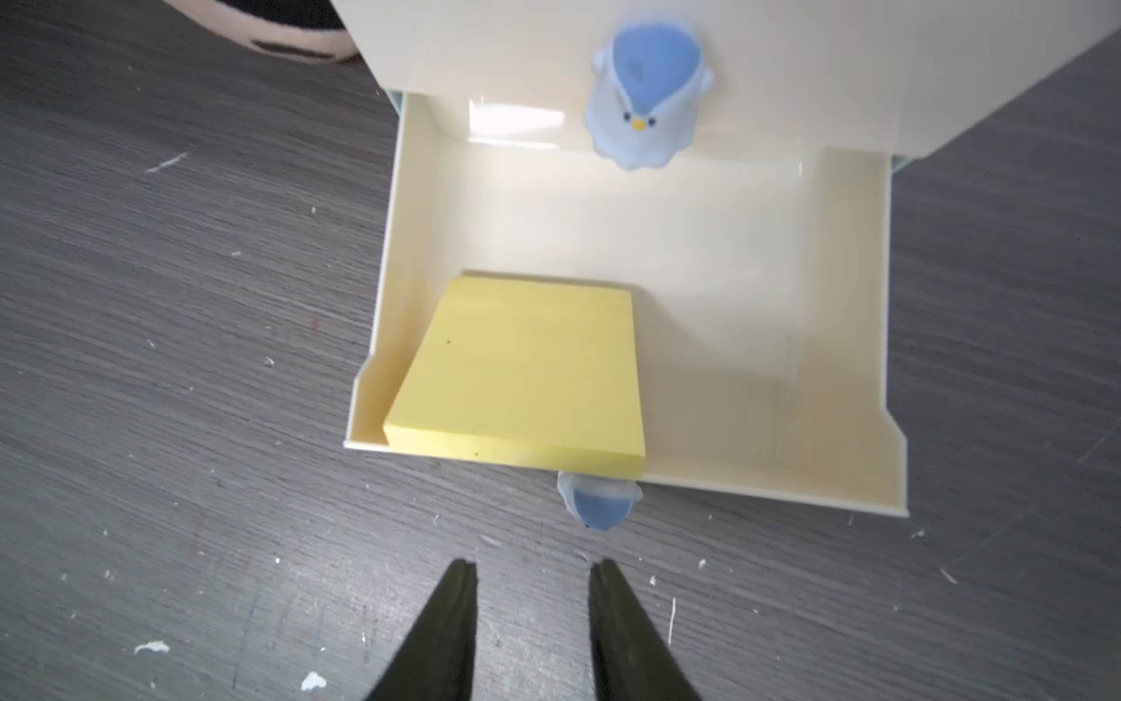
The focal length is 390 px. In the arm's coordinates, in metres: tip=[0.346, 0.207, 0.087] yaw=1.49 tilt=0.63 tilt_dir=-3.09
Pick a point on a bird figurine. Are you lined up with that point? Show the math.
Bird figurine: pixel (655, 79)
Spot straight below the gripper: (560, 510)
Gap right in the picture ≈ 0.027 m
Gap up in the picture ≈ 0.105 m
Picture right, in the arm's axes = (cos(yaw), sin(yaw)) = (cos(1.49), sin(1.49)) = (0.081, 0.997)
Picture up, in the arm's axes = (-sin(yaw), cos(yaw)) = (-0.997, 0.081)
Move = gap right * picture right + gap up * picture up = 0.027 * (0.081, 0.997) + 0.105 * (-0.997, 0.081) = (-0.102, 0.035) m
New position = tip + move = (0.346, 0.207) + (-0.102, 0.035) = (0.244, 0.242) m
Length of the move = sqrt((-0.102)^2 + 0.035^2) = 0.108 m
Lined up (within 0.02 m)? 0.108 >= 0.02, so no
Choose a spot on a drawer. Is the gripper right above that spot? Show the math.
Drawer: pixel (745, 249)
Spot straight below the gripper: (560, 510)
Gap right in the picture ≈ 0.081 m
Gap up in the picture ≈ 0.104 m
Picture right, in the arm's axes = (cos(yaw), sin(yaw)) = (cos(1.49), sin(1.49)) = (0.081, 0.997)
Picture up, in the arm's axes = (-sin(yaw), cos(yaw)) = (-0.997, 0.081)
Move = gap right * picture right + gap up * picture up = 0.081 * (0.081, 0.997) + 0.104 * (-0.997, 0.081) = (-0.097, 0.089) m
New position = tip + move = (0.346, 0.207) + (-0.097, 0.089) = (0.249, 0.296) m
Length of the move = sqrt((-0.097)^2 + 0.089^2) = 0.132 m
Lined up (within 0.02 m)? 0.132 >= 0.02, so no
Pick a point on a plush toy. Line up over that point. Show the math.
Plush toy: pixel (298, 30)
Spot straight below the gripper: (560, 510)
Gap right in the picture ≈ -0.095 m
Gap up in the picture ≈ 0.167 m
Picture right, in the arm's axes = (cos(yaw), sin(yaw)) = (cos(1.49), sin(1.49)) = (0.081, 0.997)
Picture up, in the arm's axes = (-sin(yaw), cos(yaw)) = (-0.997, 0.081)
Move = gap right * picture right + gap up * picture up = -0.095 * (0.081, 0.997) + 0.167 * (-0.997, 0.081) = (-0.174, -0.081) m
New position = tip + move = (0.346, 0.207) + (-0.174, -0.081) = (0.172, 0.126) m
Length of the move = sqrt((-0.174)^2 + (-0.081)^2) = 0.192 m
Lined up already (within 0.02 m)? 0.192 >= 0.02, so no
